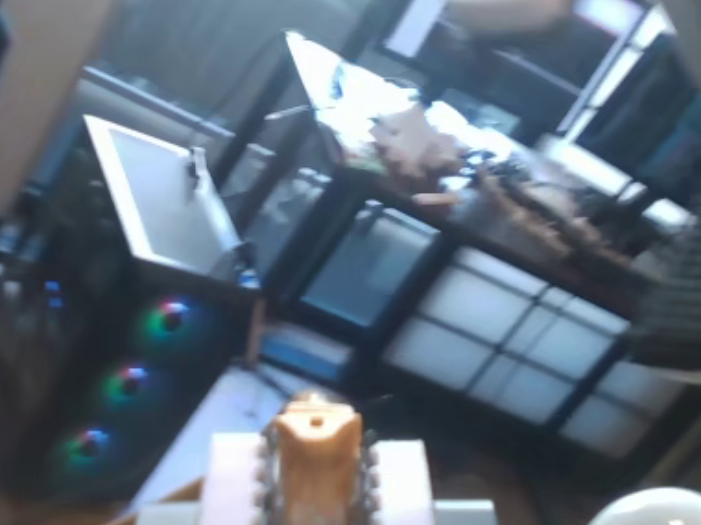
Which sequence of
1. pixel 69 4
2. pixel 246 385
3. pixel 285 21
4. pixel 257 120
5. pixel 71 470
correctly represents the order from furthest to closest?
1. pixel 285 21
2. pixel 246 385
3. pixel 257 120
4. pixel 69 4
5. pixel 71 470

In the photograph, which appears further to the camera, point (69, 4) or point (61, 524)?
point (69, 4)

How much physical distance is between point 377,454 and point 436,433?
2.77 m

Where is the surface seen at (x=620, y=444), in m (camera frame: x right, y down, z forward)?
(0.720, 0.485, 3.045)

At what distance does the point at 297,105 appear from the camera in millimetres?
2048

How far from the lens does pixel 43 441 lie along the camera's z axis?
1786 millimetres

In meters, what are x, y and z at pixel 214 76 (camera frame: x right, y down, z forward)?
(-0.332, -0.456, 2.732)

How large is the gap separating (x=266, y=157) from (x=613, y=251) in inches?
30.35

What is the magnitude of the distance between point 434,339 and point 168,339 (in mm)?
1137

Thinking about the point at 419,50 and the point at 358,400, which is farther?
the point at 358,400

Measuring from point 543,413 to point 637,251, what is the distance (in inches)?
29.20

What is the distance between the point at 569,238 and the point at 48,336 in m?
0.99

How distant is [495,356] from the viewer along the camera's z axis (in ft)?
9.26

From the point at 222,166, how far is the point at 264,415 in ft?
1.80

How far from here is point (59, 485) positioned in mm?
1857

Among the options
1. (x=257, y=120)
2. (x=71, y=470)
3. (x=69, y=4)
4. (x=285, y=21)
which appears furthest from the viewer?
(x=285, y=21)

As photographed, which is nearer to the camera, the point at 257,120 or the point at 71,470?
the point at 71,470

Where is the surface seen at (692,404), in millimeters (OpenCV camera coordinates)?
(886, 366, 2960)

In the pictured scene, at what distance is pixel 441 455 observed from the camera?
2783 mm

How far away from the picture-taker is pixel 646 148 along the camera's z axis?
244.1cm

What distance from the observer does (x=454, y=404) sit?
112.76 inches

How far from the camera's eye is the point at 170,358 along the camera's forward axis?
5.814ft

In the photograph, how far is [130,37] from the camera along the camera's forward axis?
8.738 feet
